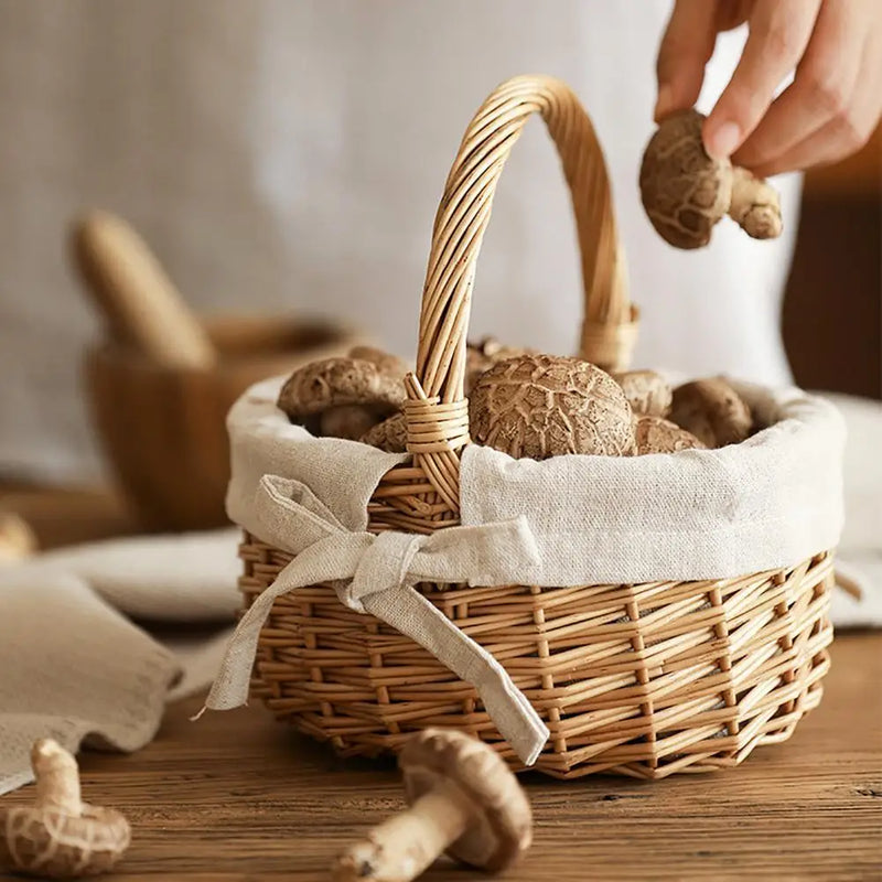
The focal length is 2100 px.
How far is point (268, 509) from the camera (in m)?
0.67
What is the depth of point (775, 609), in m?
0.69
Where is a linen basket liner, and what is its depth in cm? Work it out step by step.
Position in the image: (528, 528)
Opposite edges: (233, 519), (841, 497)
Size in the image = √((841 − 233)² + (519 − 497)²) = 608 px
Actual size ≈ 18.8 cm
Depth = focal length × actual size ÷ size in the image = 2100 × 18.8 ÷ 608 = 64.9 cm
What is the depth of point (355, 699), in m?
0.67
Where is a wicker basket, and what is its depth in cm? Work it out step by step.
Position in the image: (548, 640)
Opposite edges: (476, 116), (592, 772)
Size in the image = √((592 − 476)² + (772 − 116)²) = 666 px
Actual size ≈ 21.0 cm
Depth = focal length × actual size ÷ size in the image = 2100 × 21.0 ÷ 666 = 66.2 cm
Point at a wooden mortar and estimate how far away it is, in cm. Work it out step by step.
Position in the image: (191, 411)
Opposite edges: (118, 475), (301, 321)
Size in the image = √((301 − 118)² + (475 − 321)²) = 239 px
Actual size ≈ 12.6 cm
Depth = focal length × actual size ÷ size in the image = 2100 × 12.6 ÷ 239 = 110.7 cm
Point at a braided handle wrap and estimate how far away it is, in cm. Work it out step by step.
Position in the image: (464, 248)
Opposite edges: (434, 486), (567, 86)
Size in the image = √((567 − 434)² + (486 − 86)²) = 422 px
Actual size ≈ 13.1 cm
Depth = focal length × actual size ÷ size in the image = 2100 × 13.1 ÷ 422 = 65.2 cm
